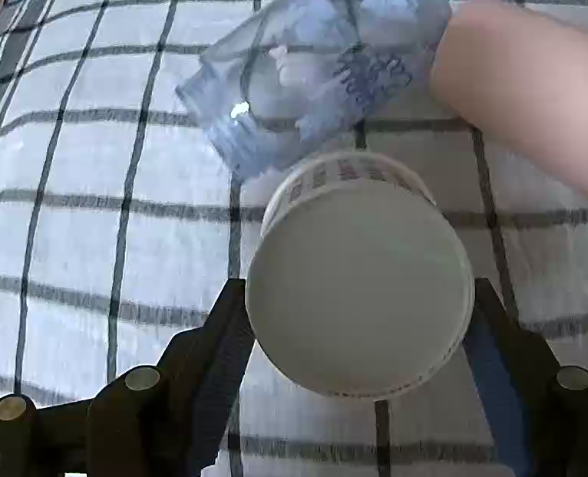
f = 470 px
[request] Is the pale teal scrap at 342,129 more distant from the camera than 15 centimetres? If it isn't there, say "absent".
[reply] absent
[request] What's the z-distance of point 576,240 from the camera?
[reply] 19.0 centimetres.
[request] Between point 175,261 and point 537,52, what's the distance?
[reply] 18.5 centimetres.
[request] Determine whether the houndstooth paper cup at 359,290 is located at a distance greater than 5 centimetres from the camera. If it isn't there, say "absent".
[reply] Yes.
